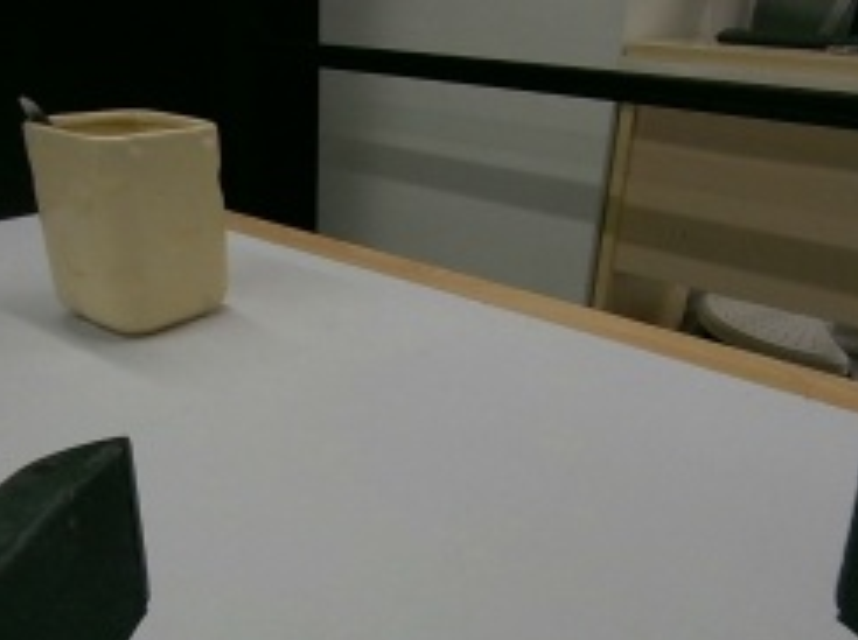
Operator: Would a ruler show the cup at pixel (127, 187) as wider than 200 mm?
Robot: No
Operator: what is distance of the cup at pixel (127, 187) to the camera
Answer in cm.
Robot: Approximately 38.7 cm.
